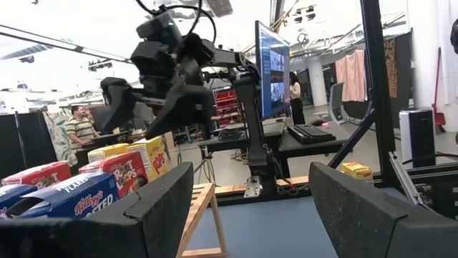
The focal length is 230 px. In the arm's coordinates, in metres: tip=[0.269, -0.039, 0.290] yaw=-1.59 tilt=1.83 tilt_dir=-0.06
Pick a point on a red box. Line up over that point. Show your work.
Red box: at (123, 165)
Going straight down, the gripper lands: below the picture
Gap right in the picture ≈ -0.169 m
Gap up in the picture ≈ 0.214 m
Picture right, in the arm's axes = (cos(yaw), sin(yaw)) = (cos(-1.59), sin(-1.59)) = (-0.019, -1.000)
Picture up, in the arm's axes = (-sin(yaw), cos(yaw)) = (1.000, -0.019)
Move = gap right × picture right + gap up × picture up = -0.169 × (-0.019, -1.000) + 0.214 × (1.000, -0.019) = (0.217, 0.165) m
Goal = tip + move = (0.269, -0.039) + (0.217, 0.165) = (0.486, 0.126) m
Distance to move = √(0.217² + 0.165²) = 0.273 m
Lined up to begin with (within 0.02 m)? 0.273 ≥ 0.02, so no
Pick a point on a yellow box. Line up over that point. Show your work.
Yellow box: at (150, 147)
Going straight down, the gripper lands: below the picture
Gap right in the picture ≈ -0.161 m
Gap up in the picture ≈ 0.309 m
Picture right, in the arm's axes = (cos(yaw), sin(yaw)) = (cos(-1.59), sin(-1.59)) = (-0.019, -1.000)
Picture up, in the arm's axes = (-sin(yaw), cos(yaw)) = (1.000, -0.019)
Move = gap right × picture right + gap up × picture up = -0.161 × (-0.019, -1.000) + 0.309 × (1.000, -0.019) = (0.312, 0.155) m
Goal = tip + move = (0.269, -0.039) + (0.312, 0.155) = (0.581, 0.116) m
Distance to move = √(0.312² + 0.155²) = 0.348 m
Lined up to begin with (within 0.02 m)? 0.348 ≥ 0.02, so no
